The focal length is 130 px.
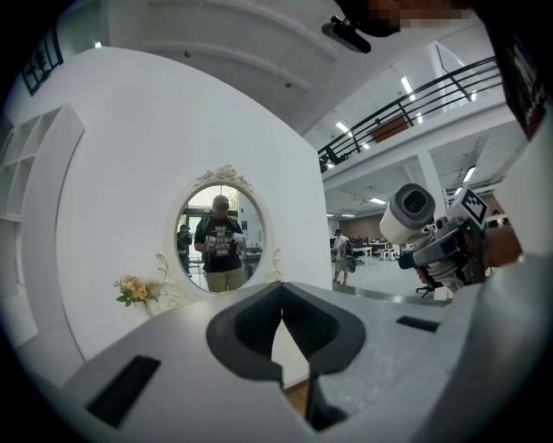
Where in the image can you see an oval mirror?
(222,234)

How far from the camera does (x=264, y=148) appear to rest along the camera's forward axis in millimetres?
804

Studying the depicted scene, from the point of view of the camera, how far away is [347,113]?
12.385 ft

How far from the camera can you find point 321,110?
350.3 cm

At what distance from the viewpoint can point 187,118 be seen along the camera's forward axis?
554 millimetres

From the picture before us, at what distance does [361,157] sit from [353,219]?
3.982 m

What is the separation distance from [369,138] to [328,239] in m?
3.183

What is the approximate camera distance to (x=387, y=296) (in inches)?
67.49

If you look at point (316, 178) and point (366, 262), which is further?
point (366, 262)

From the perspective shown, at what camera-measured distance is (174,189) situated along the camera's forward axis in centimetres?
50.1

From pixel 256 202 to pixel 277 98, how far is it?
4753mm

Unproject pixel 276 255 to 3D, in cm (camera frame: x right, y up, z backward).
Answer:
(-0.7, -20.4, -72.4)

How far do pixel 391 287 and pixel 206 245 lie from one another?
393.6 cm

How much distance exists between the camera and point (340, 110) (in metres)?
3.697

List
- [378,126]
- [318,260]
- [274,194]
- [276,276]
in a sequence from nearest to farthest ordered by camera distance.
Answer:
[276,276] → [274,194] → [318,260] → [378,126]

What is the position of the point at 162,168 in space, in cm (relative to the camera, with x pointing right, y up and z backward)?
(-55.0, 24.6, -47.8)

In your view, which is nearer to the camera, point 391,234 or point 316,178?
point 391,234

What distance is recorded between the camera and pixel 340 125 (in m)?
4.250
